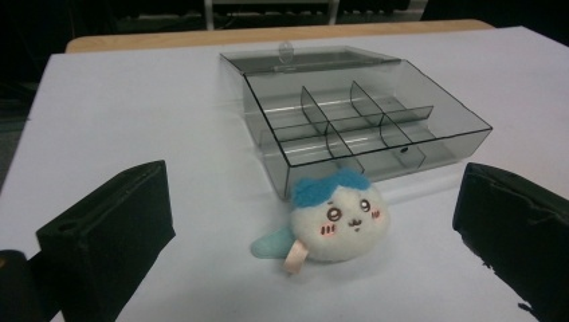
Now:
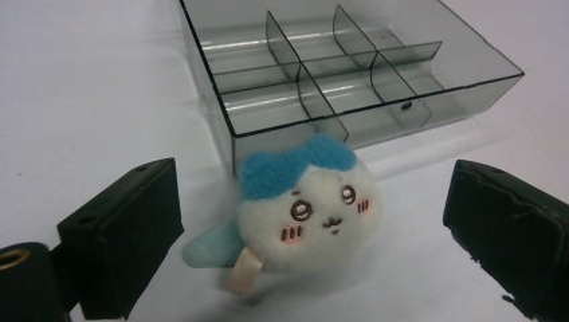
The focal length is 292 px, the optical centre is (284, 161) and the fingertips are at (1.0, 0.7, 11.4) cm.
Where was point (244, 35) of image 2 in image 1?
[285, 102]
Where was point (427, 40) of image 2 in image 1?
[422, 105]
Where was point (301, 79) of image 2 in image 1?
[328, 133]
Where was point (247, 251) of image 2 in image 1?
[297, 242]
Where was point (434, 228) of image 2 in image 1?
[433, 240]
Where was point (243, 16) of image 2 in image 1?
[284, 89]
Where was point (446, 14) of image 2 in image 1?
[434, 86]
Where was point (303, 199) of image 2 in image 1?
[335, 206]
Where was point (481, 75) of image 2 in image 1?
[463, 129]
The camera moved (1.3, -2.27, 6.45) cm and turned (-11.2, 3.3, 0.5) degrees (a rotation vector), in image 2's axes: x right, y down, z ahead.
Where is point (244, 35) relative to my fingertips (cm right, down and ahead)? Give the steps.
In image 1: (285, 102)
Lens distortion: small
Corrected for the turn = (285, 102) rotated by (11.2, -3.3, -0.5) degrees = (267, 39)
Parallax in x = 267 − 244 = 23 px
Pixels from centre = 267 − 284 = -17 px
Depth = (focal length × move right − pixels from centre × move ahead) ÷ parallax = (292 × 1.3 − (-17) × 6.45) ÷ 23 = (379.6 − (-109.65)) ÷ 23 = 489.25 ÷ 23 = 21.3 cm
Right of the camera = (x − centre x) × depth ÷ focal length = (244 − 284) × 21.3 ÷ 292 = -2.9 cm
Down from the camera = (y − centre y) × depth ÷ focal length = (35 − 161) × 21.3 ÷ 292 = -9.2 cm
Offset = (right, down, depth) − fingertips = (-2.9, -9.2, 21.3) − (1.0, 0.7, 11.4) = (-3.9, -9.9, 9.9) cm
Between the fingers? no
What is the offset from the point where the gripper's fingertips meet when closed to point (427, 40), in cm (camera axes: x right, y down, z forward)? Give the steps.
In image 1: (422, 105)
Lens distortion: small
Corrected for the turn = (422, 105) rotated by (11.2, -3.3, -0.5) degrees = (409, 44)
Parallax in x = 409 − 427 = -18 px
Pixels from centre = 409 − 284 = 125 px
Depth = (focal length × move right − pixels from centre × move ahead) ÷ parallax = (292 × 1.3 − 125 × 6.45) ÷ (-18) = (379.6 − 806.25) ÷ (-18) = -426.65 ÷ (-18) = 23.7 cm
Right of the camera = (x − centre x) × depth ÷ focal length = (427 − 284) × 23.7 ÷ 292 = 11.6 cm
Down from the camera = (y − centre y) × depth ÷ focal length = (40 − 161) × 23.7 ÷ 292 = -9.8 cm
Offset = (right, down, depth) − fingertips = (11.6, -9.8, 23.7) − (1.0, 0.7, 11.4) = (10.6, -10.5, 12.3) cm
Between the fingers? no
